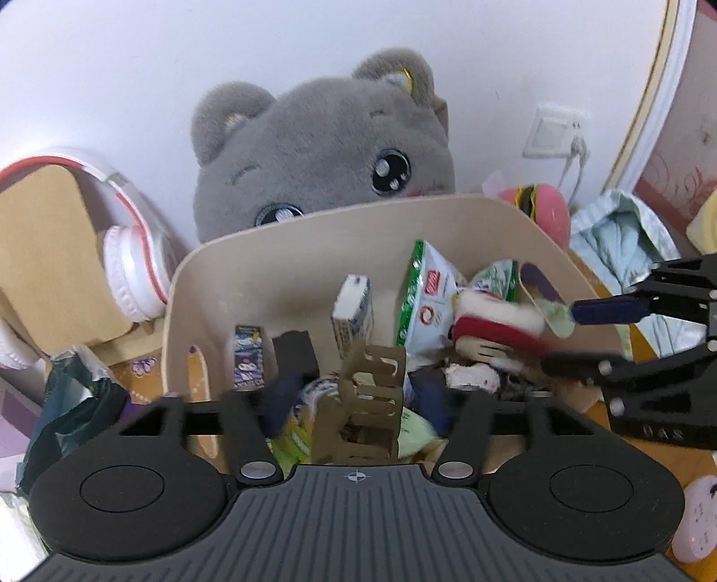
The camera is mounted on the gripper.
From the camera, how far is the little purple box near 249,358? 254 millimetres
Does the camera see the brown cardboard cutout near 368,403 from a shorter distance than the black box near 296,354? yes
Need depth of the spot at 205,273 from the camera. 227 millimetres
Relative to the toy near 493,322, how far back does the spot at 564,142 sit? 193 millimetres
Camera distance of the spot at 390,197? 284 millimetres
